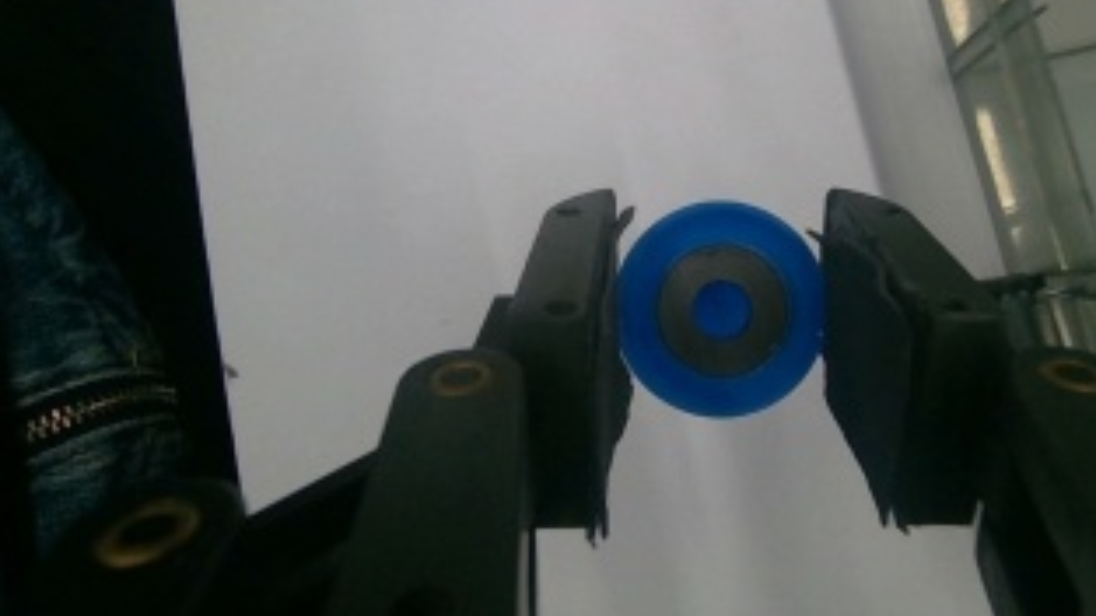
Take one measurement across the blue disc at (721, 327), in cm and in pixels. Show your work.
Real span ~ 2.5 cm
Endpoints: (721, 204), (721, 414)
Apparent span = 414 - 204 = 210 px
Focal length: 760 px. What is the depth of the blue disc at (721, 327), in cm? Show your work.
Distance from the camera = focal length * real span / apparent span = 760 * 2.5 / 210 = 9.0 cm
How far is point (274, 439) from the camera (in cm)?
16.2
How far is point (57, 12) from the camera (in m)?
0.28
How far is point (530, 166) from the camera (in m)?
0.17
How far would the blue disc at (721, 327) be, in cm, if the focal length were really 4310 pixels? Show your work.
Distance from the camera = focal length * real span / apparent span = 4310 * 2.5 / 210 = 51.3 cm
